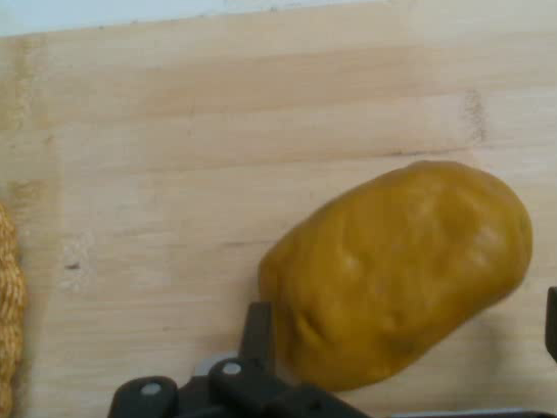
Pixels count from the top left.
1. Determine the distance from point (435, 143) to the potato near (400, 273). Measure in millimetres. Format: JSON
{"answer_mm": 80}
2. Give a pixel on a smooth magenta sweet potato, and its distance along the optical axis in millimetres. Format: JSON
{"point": null, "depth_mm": null}
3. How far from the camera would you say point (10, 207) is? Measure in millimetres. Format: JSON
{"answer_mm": 257}
